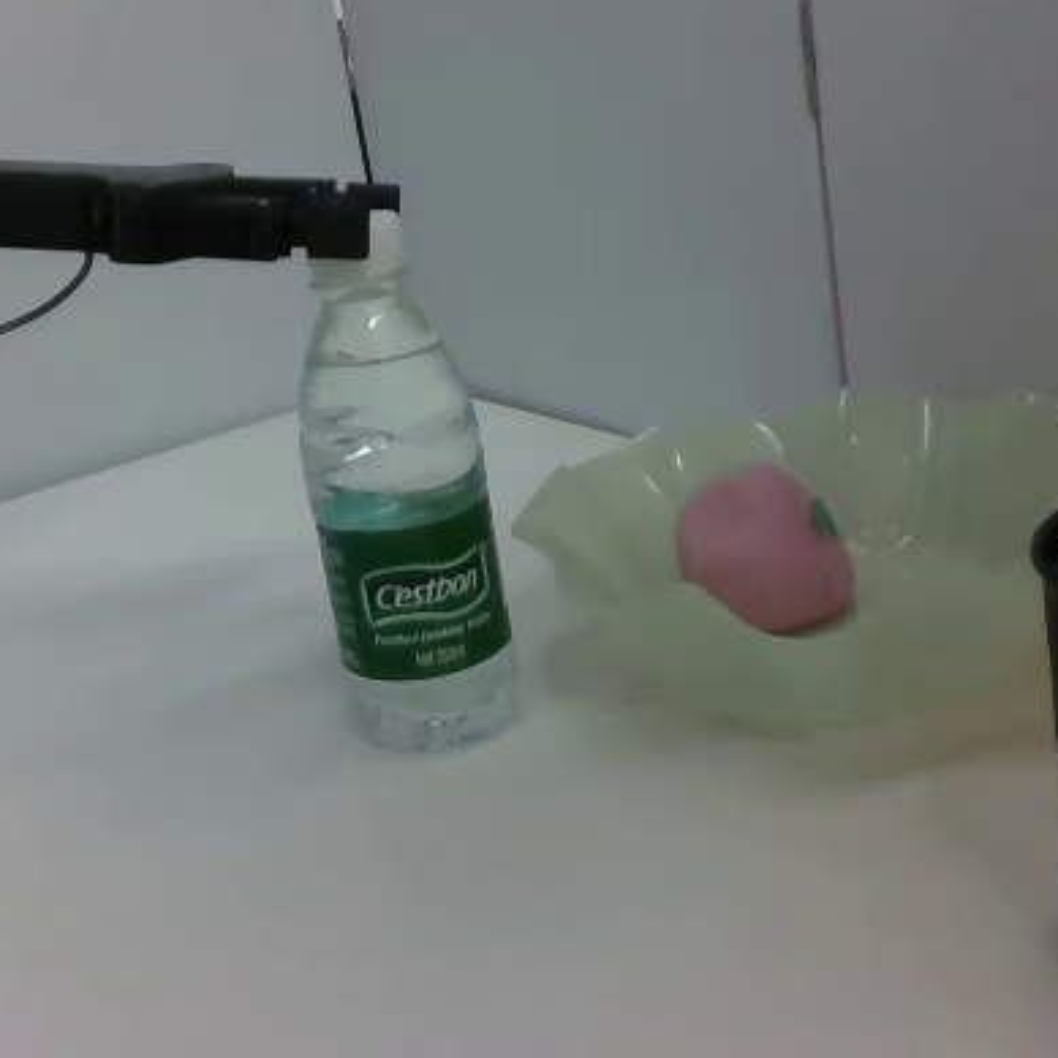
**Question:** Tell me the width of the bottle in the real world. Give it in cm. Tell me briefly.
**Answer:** Close to 5.7 centimeters.

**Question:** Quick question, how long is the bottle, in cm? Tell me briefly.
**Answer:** It's 16.6 centimeters long.

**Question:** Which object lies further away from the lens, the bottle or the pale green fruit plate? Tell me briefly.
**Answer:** The pale green fruit plate is further.

